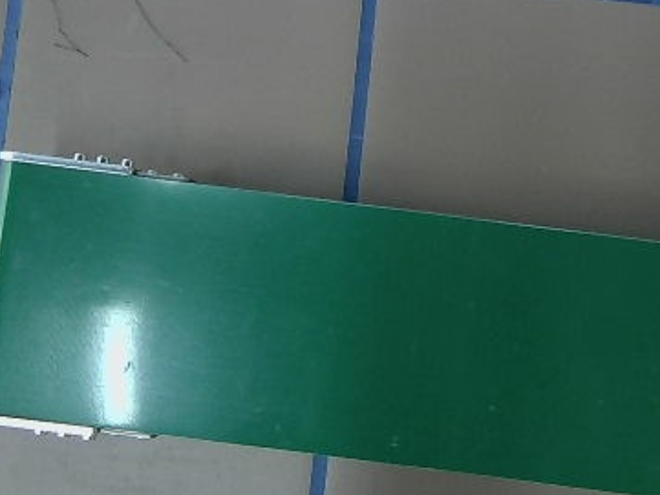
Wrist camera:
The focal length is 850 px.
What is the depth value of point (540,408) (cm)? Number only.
50.2
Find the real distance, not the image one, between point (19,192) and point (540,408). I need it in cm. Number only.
33.6
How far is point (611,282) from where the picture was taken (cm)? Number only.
50.4
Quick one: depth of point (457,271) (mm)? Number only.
505
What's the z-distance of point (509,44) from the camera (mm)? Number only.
578
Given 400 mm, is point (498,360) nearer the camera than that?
No.
